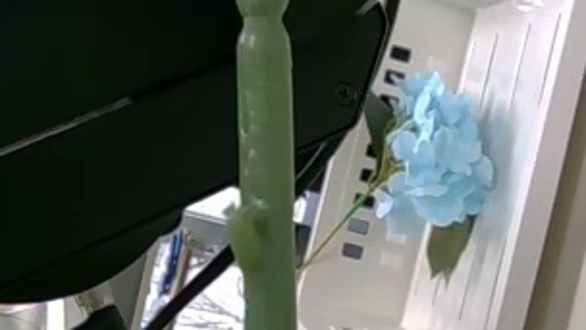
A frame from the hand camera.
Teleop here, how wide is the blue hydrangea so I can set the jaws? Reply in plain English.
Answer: Somewhere near 0.08 m.
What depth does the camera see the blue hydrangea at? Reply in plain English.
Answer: The blue hydrangea sits about 0.60 m away.
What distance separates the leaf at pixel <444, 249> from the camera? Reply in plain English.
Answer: Close to 0.66 m.
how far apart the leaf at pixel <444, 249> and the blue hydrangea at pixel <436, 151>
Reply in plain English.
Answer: My estimate is 0.11 m.
